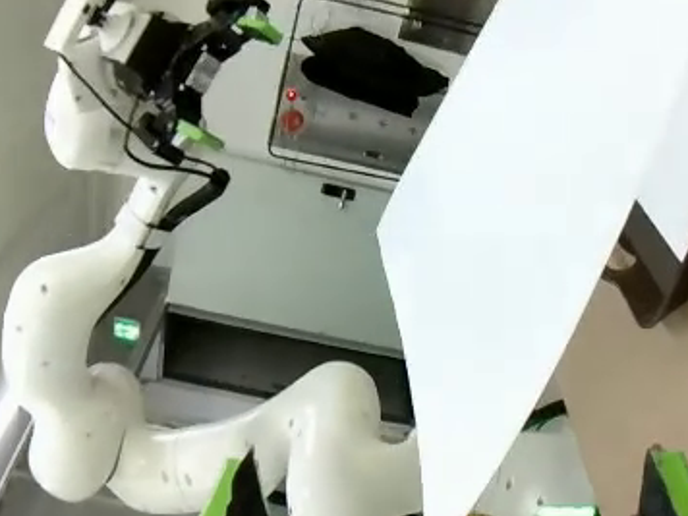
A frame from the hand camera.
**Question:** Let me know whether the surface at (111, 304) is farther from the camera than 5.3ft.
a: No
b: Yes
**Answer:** a

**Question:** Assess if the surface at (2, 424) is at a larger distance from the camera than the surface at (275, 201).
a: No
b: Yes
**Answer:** a

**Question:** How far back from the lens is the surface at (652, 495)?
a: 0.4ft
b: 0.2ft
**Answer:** a

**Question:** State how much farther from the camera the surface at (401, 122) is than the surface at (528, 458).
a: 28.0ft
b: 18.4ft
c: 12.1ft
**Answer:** c

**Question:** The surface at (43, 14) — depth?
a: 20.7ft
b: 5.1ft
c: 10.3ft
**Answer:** c

